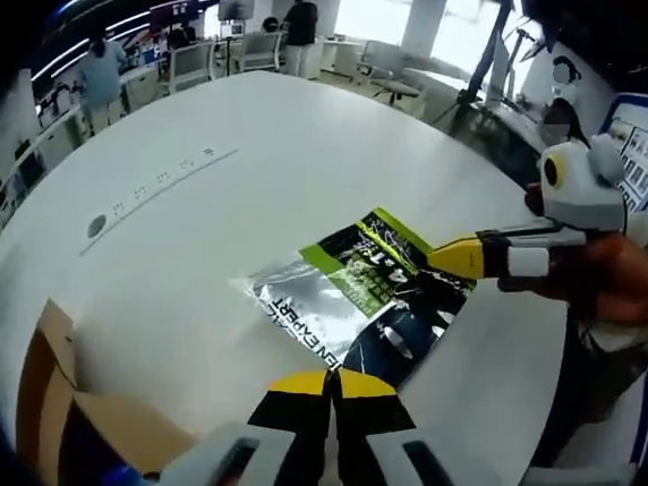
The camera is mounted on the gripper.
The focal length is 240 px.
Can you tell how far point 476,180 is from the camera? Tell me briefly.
The estimated depth of point 476,180 from the camera is 37.1 cm.
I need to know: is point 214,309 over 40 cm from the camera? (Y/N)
N
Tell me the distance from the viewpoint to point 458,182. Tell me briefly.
The camera sees point 458,182 at a depth of 35.1 cm.
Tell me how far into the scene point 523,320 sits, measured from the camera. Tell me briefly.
The camera sees point 523,320 at a depth of 19.9 cm.
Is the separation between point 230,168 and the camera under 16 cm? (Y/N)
N
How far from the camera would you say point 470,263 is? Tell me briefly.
From where the picture was taken, point 470,263 is about 14.4 cm away.
